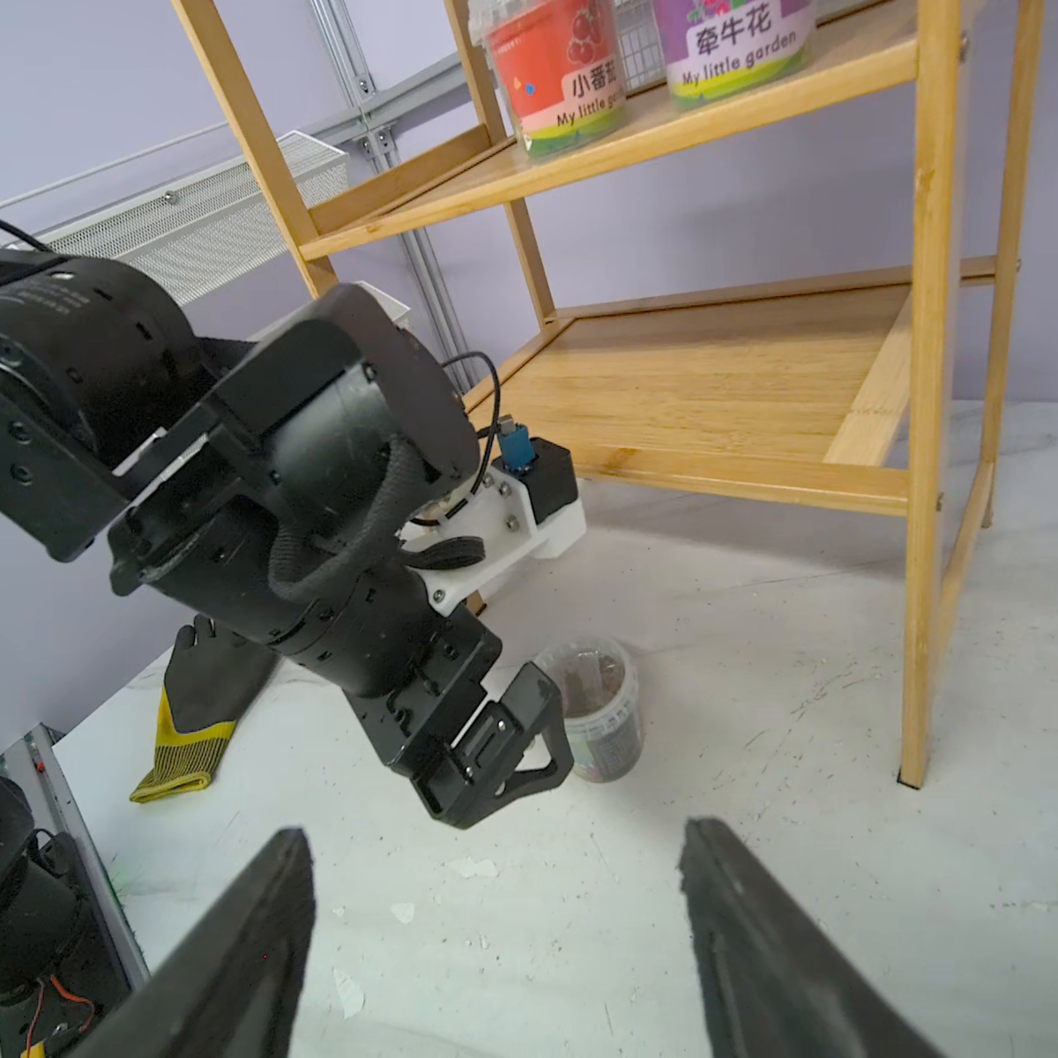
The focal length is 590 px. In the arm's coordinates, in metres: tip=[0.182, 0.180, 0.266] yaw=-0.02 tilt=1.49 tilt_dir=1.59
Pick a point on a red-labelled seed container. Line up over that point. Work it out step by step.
Red-labelled seed container: at (553, 46)
Spot straight below the gripper: below the picture
Offset right in the picture ≈ 0.062 m
Offset up in the picture ≈ 0.271 m
Picture right, in the arm's axes = (cos(yaw), sin(yaw)) = (cos(-0.02), sin(-0.02)) = (1.000, -0.020)
Picture up, in the arm's axes = (-sin(yaw), cos(yaw)) = (0.020, 1.000)
Move = offset right × picture right + offset up × picture up = 0.062 × (1.000, -0.020) + 0.271 × (0.020, 1.000) = (0.067, 0.270) m
New position = tip + move = (0.182, 0.180) + (0.067, 0.270) = (0.249, 0.450) m
Distance to move = √(0.067² + 0.270²) = 0.278 m
Lined up to begin with (within 0.02 m)? 0.278 ≥ 0.02, so no
